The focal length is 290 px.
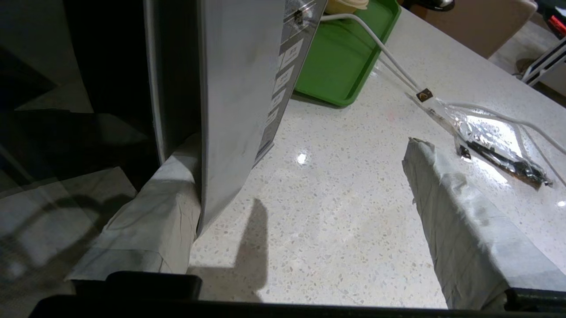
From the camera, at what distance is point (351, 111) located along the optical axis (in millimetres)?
374

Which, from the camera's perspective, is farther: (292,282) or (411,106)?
(411,106)

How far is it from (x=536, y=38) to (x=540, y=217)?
3.09m

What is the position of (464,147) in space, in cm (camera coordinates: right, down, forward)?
(26.1, -1.8, 41.0)

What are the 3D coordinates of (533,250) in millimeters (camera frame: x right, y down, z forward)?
(66, 24, 75)

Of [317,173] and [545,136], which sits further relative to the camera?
[545,136]

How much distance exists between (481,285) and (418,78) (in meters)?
0.46

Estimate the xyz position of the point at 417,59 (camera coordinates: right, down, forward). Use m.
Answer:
(0.231, -0.174, 0.491)

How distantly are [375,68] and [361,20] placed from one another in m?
0.08

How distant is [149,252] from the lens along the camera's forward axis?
2.73 inches

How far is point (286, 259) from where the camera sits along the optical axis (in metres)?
0.25

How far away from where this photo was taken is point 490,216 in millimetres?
84

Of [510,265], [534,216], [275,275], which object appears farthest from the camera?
[534,216]

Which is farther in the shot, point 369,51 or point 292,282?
point 369,51

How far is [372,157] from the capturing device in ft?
1.12

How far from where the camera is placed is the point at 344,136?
1.133 feet

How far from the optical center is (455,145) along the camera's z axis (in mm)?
408

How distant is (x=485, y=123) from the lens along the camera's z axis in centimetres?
45.3

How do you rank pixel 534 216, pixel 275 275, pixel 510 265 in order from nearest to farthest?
pixel 510 265, pixel 275 275, pixel 534 216

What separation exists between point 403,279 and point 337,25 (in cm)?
38.7

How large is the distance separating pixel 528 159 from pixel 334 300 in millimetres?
400

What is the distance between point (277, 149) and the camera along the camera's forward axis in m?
0.30

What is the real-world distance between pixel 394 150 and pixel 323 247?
0.17m
